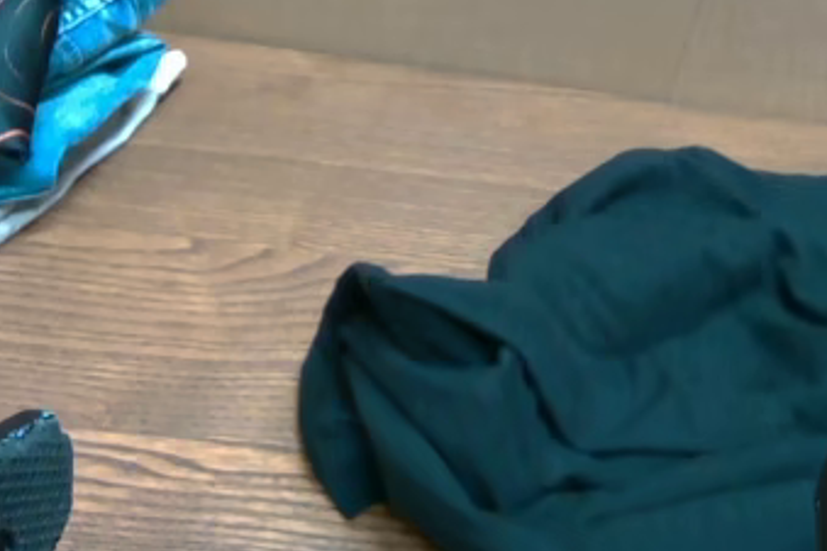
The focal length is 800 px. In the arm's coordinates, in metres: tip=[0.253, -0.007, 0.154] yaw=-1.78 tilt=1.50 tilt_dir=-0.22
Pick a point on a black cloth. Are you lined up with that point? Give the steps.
Black cloth: pixel (586, 408)
Where the gripper would land if lowered straight down: below the image
Gap right in the image ≈ 0.085 m
Gap up in the image ≈ 0.174 m
Image right, in the arm's axes = (cos(yaw), sin(yaw)) = (cos(-1.78), sin(-1.78)) = (-0.208, -0.978)
Image up, in the arm's axes = (-sin(yaw), cos(yaw)) = (0.978, -0.208)
Move = gap right × image right + gap up × image up = 0.085 × (-0.208, -0.978) + 0.174 × (0.978, -0.208) = (0.152, -0.119) m
Goal = tip + move = (0.253, -0.007) + (0.152, -0.119) = (0.405, -0.126) m
Length of the move = √(0.152² + (-0.119)²) = 0.193 m
Lined up (within 0.02 m)? 0.193 ≥ 0.02, so no
